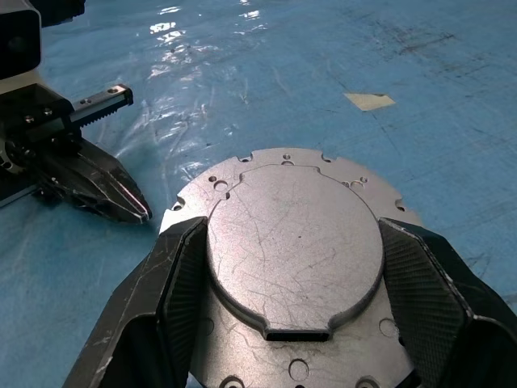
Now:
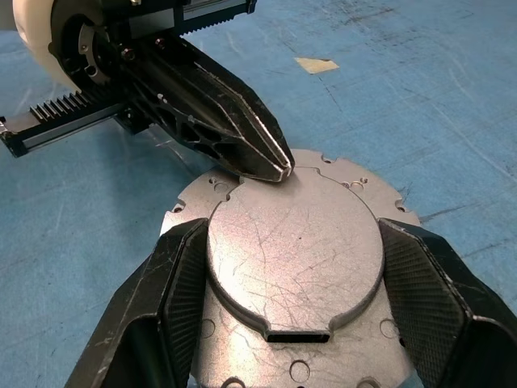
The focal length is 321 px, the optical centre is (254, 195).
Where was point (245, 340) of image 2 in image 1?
moved
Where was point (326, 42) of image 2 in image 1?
[379, 75]
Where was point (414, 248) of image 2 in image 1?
on the gripper
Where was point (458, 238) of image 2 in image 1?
out of view
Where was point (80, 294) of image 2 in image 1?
hidden
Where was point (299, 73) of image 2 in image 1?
[350, 110]
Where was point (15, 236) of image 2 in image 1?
[58, 291]
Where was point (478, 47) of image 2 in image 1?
out of view
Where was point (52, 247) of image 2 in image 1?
[92, 307]
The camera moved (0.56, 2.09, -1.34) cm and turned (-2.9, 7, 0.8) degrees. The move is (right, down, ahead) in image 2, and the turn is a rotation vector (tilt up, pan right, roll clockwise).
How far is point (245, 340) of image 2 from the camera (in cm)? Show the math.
Match in image 1: it moved, so can't triangulate
Depth by eye ≈ 7.8 cm
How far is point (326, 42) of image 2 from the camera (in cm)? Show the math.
Match in image 1: (379, 75)
Lens distortion: small
Corrected for the turn = (379, 75) rotated by (2.9, -7, -0.8) degrees = (336, 60)
Shift in y = 60 - 42 = 18 px
Pixels from centre = 60 - 195 = -135 px
Depth = (focal length × move down - pixels from centre × move ahead) / shift = (321 × 2.09 - (-135) × (-1.34)) / 18 = (670.89 - 180.9) / 18 = 489.99 / 18 = 27.2 cm
